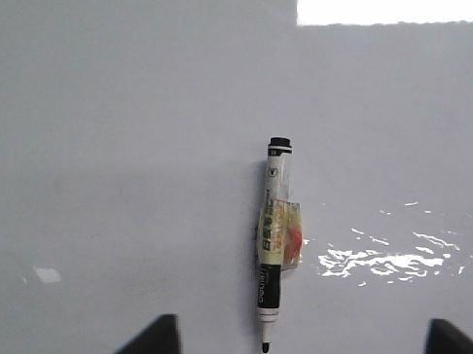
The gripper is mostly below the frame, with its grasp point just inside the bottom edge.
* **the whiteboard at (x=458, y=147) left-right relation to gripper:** Right
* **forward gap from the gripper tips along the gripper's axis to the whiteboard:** 23 centimeters
